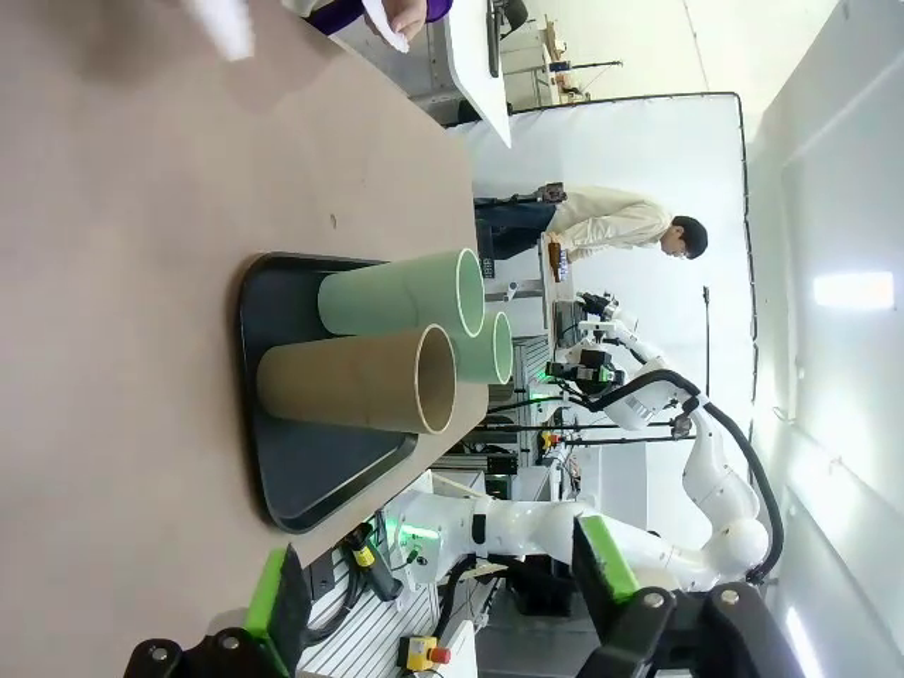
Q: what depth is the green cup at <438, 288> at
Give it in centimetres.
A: 45.9 cm.
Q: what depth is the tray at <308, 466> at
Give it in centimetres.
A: 49.0 cm.
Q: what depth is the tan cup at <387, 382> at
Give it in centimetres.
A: 37.1 cm.
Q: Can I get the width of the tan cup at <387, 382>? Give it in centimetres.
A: 7.0 cm.
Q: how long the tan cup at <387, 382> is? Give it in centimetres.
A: 17.1 cm.
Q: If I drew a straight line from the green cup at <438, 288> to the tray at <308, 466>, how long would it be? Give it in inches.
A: 8.6 in.
